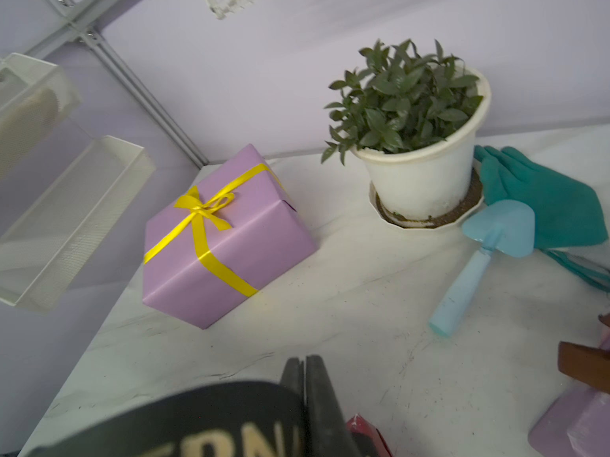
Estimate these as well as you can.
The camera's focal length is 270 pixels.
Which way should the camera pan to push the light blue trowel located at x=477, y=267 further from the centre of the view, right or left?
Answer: Left.
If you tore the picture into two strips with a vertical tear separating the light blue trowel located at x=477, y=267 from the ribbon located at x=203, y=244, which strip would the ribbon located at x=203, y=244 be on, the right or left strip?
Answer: Left.
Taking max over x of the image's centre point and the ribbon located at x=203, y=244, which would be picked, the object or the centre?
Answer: The centre.
